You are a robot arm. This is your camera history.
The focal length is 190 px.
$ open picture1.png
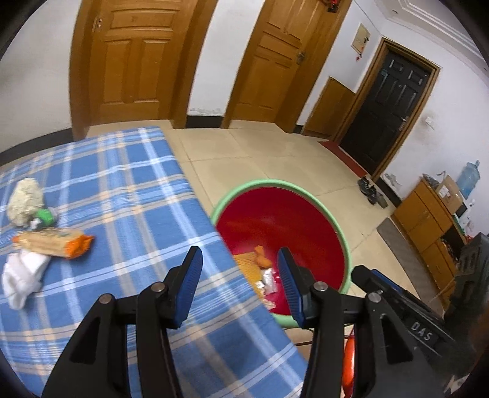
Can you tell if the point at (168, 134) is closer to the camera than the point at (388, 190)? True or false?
true
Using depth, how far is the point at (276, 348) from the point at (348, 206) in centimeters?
156 cm
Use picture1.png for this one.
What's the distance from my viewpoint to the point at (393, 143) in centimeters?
185 cm
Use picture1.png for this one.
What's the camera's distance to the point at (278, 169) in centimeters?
147 cm
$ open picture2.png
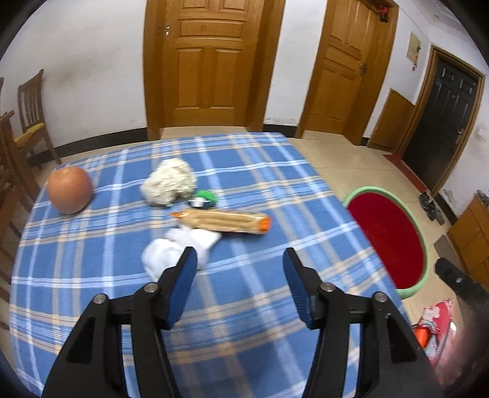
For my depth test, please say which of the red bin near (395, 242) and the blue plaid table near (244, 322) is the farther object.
the red bin
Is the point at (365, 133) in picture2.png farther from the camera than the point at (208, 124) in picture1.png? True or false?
true
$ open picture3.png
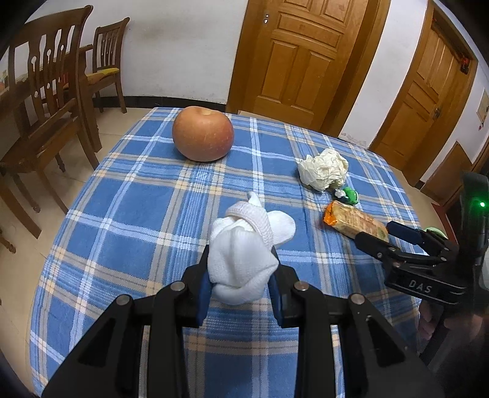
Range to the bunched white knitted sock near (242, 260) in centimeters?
9 cm
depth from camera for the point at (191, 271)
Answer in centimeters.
9 cm
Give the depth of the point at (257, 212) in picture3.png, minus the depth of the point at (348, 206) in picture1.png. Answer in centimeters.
-132 cm
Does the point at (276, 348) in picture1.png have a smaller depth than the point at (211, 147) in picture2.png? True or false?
true
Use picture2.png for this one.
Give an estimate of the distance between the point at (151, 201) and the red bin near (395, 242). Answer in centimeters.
52 cm
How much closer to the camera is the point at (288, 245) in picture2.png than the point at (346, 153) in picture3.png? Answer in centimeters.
11 cm
